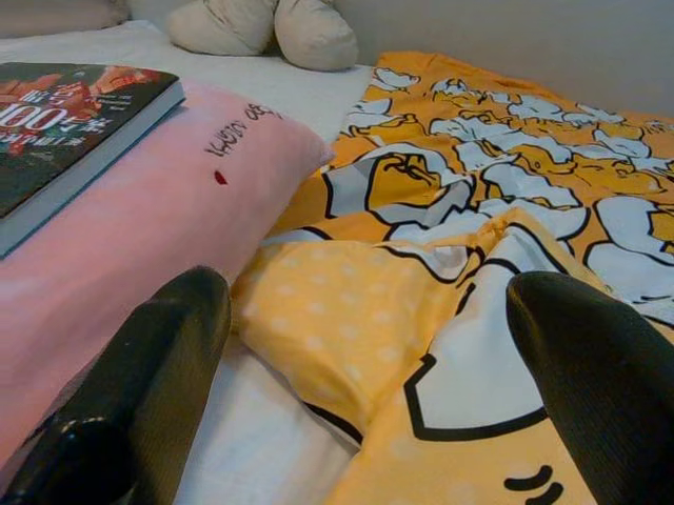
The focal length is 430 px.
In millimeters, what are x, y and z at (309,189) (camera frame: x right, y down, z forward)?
(-26, -61, 431)

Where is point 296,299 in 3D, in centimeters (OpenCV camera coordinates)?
(-2.5, 3.2, 28.4)

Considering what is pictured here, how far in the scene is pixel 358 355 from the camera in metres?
0.25

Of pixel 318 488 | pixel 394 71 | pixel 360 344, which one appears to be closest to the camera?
pixel 318 488

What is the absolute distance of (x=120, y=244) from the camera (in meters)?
0.20

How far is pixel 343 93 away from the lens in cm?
87.3

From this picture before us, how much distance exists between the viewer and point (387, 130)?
68.6 centimetres

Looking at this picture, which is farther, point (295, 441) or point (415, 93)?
point (415, 93)

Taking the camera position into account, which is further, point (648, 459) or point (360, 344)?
point (360, 344)

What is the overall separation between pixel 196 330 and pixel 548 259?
266 millimetres

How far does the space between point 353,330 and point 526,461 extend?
0.11m

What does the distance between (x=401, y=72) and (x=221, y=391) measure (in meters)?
0.96

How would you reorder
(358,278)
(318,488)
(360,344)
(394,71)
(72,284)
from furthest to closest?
(394,71) > (358,278) > (360,344) > (318,488) > (72,284)

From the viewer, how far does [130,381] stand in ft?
0.20

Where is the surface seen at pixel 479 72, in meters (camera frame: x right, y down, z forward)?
(0.370, -0.456, 1.092)

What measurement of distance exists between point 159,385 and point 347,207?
388 millimetres

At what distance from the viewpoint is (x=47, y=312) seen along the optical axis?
0.558 feet

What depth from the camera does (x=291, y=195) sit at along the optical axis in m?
0.35

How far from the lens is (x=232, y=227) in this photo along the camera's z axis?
0.26 metres

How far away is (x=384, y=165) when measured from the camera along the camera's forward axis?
19.70 inches

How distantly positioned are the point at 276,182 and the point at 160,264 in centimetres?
12.7

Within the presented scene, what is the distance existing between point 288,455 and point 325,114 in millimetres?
638

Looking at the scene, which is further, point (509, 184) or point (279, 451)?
point (509, 184)
